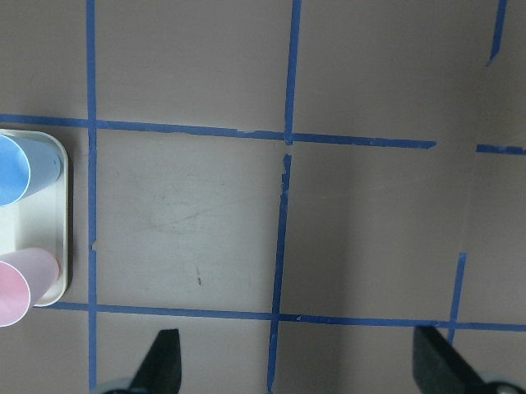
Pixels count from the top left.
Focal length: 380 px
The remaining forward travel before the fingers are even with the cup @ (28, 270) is 25.3 cm.
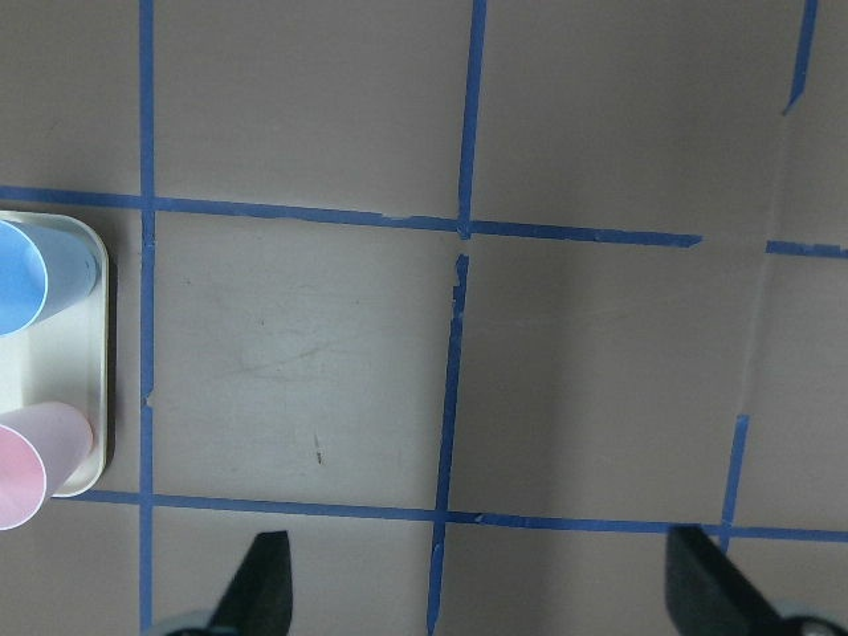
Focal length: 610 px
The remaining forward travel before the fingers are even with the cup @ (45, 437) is 25.6 cm.
